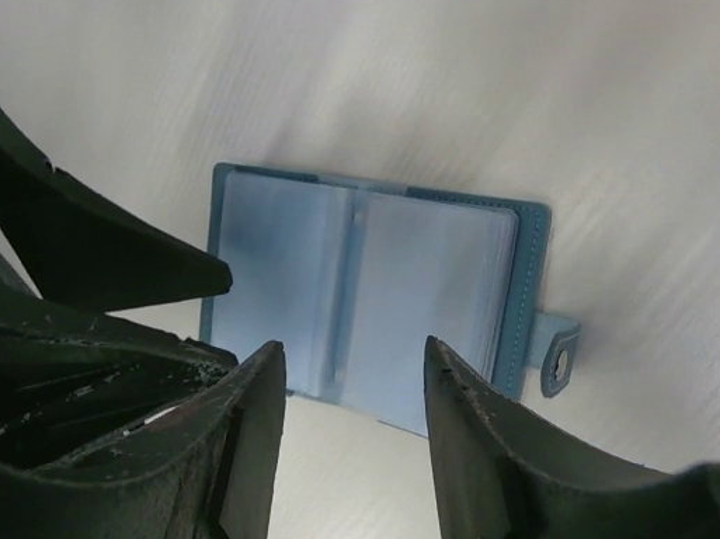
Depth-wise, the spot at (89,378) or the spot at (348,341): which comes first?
The spot at (89,378).

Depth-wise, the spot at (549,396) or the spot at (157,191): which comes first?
The spot at (549,396).

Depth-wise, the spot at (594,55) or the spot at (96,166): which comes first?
The spot at (594,55).

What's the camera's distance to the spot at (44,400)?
7.0 inches.

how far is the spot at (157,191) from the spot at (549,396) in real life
8.9 inches.

